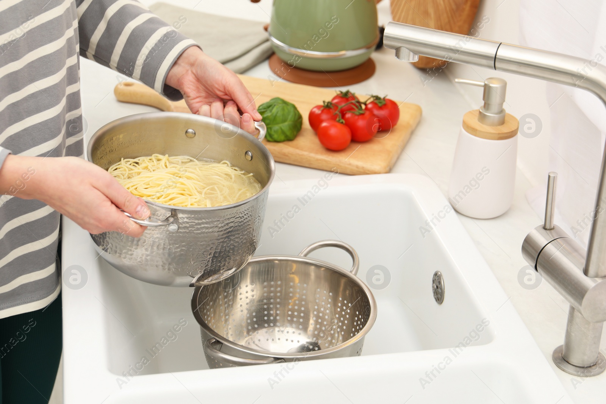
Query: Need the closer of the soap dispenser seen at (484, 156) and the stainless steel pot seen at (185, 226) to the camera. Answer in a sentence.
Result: Comparing the soap dispenser seen at (484, 156) and the stainless steel pot seen at (185, 226), the smaller distance from the camera belongs to the stainless steel pot.
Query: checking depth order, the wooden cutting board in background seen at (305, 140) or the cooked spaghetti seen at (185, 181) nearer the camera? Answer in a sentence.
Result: The wooden cutting board in background seen at (305, 140) and the cooked spaghetti seen at (185, 181) differ in depth, and the closer of them is the cooked spaghetti.
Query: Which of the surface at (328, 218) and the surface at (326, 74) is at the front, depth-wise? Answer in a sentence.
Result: Measured from the camera, the closer of the surface at (328, 218) and the surface at (326, 74) is the surface at (328, 218).
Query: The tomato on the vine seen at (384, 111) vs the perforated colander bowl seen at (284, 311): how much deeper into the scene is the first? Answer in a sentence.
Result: The tomato on the vine seen at (384, 111) is farther from the camera than the perforated colander bowl seen at (284, 311) by 20.3 cm.
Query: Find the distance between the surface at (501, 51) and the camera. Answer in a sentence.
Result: The range from the camera to the surface at (501, 51) is 80.1 cm.
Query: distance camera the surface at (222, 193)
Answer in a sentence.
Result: The distance between the lens and the surface at (222, 193) is 104.3 cm.
